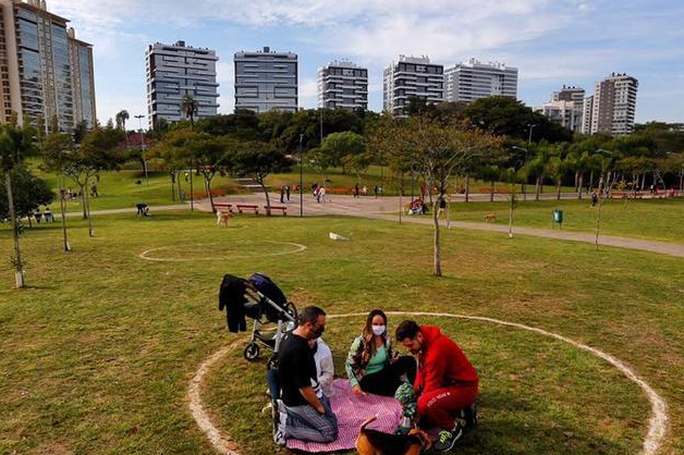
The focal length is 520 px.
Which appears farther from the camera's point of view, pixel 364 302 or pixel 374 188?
pixel 374 188

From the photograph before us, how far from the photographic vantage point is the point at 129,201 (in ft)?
198

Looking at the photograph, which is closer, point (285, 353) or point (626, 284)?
point (285, 353)

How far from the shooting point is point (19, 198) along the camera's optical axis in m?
37.8

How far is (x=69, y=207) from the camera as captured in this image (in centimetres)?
5996

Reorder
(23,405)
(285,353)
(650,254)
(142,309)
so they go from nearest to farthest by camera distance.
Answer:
1. (285,353)
2. (23,405)
3. (142,309)
4. (650,254)

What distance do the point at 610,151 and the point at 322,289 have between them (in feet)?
254

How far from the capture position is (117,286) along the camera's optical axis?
16.2m

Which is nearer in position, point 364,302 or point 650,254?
point 364,302

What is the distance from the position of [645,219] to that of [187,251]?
36631mm

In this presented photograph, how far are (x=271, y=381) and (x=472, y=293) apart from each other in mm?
9596

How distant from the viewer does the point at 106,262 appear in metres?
20.6

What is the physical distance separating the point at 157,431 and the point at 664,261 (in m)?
21.9

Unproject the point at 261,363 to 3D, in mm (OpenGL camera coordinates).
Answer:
(-1528, -2600, -9855)

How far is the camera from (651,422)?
25.2 ft

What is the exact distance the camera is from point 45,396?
8275 mm

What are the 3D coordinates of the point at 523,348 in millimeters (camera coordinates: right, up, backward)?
(3722, -2513, -10723)

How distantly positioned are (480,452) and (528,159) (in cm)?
7680

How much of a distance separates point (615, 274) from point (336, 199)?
156 feet

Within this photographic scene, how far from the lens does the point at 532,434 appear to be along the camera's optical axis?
7205 millimetres

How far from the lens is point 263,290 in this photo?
31.6 feet

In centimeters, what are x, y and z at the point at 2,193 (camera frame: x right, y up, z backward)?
(-2591, 255, -3973)

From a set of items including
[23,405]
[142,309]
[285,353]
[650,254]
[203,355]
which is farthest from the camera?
[650,254]
